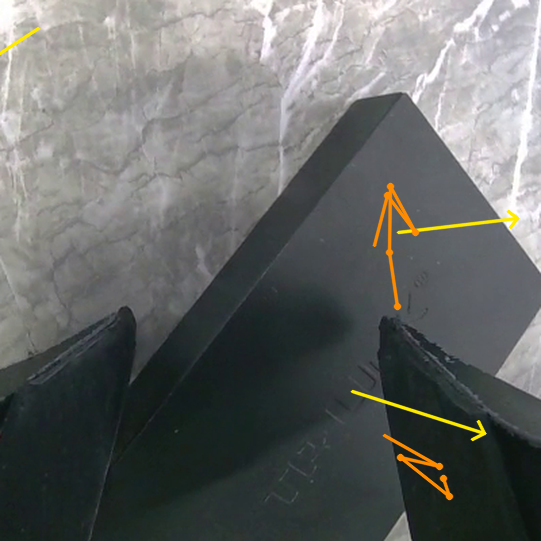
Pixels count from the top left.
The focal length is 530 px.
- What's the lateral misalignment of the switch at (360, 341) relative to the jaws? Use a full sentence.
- For the fingers to line up with the switch at (360, 341), the hand should shift 1.2 inches to the right.
